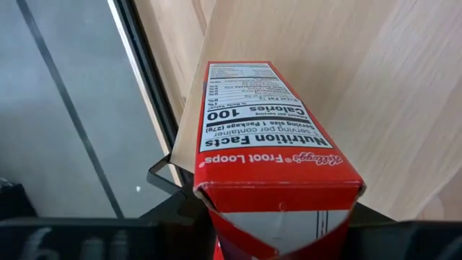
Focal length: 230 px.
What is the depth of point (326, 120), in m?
0.168
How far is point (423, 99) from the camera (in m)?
0.146
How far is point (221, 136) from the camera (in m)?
0.071
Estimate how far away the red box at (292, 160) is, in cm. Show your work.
True span ≈ 4.1 cm
Opposite edges: (195, 160), (346, 160)
Apparent span = 346 − 195 = 151 px
Distance from the camera = focal length × true span / apparent span = 230 × 4.1 / 151 = 6.2 cm
